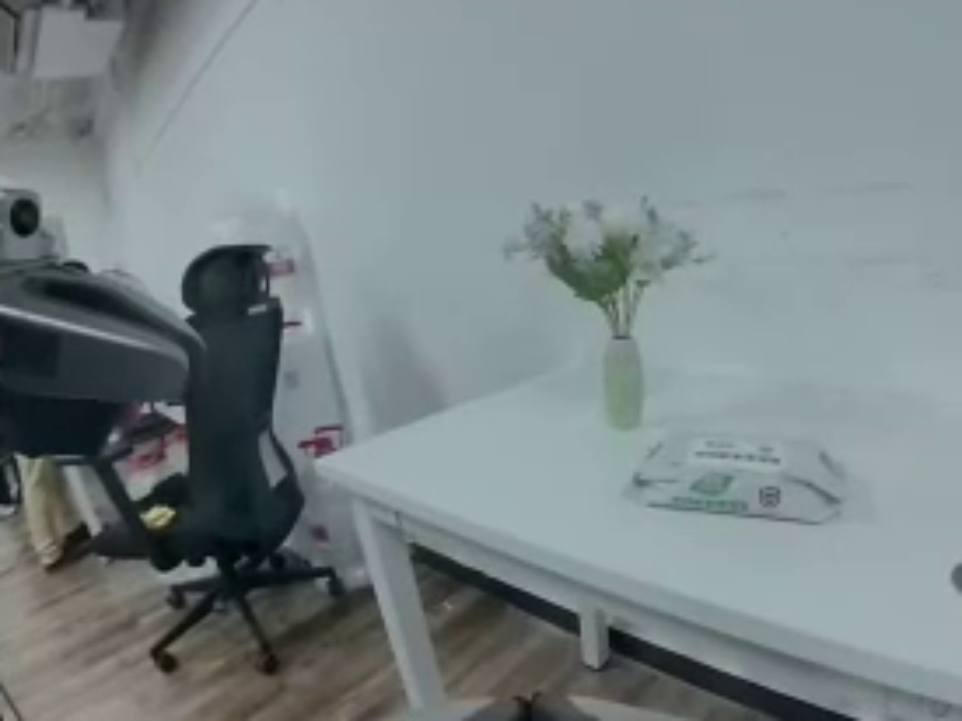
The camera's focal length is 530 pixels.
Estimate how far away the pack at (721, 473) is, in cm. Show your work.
Actual span ≈ 21.2 cm
Opposite edges: (636, 465), (845, 485)
Apparent span = √((845 − 636)² + (485 − 465)²) = 210 px
Depth = focal length × actual span ÷ apparent span = 530 × 21.2 ÷ 210 = 53.5 cm
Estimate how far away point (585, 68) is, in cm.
100.0
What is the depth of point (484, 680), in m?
1.436
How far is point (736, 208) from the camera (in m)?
0.899
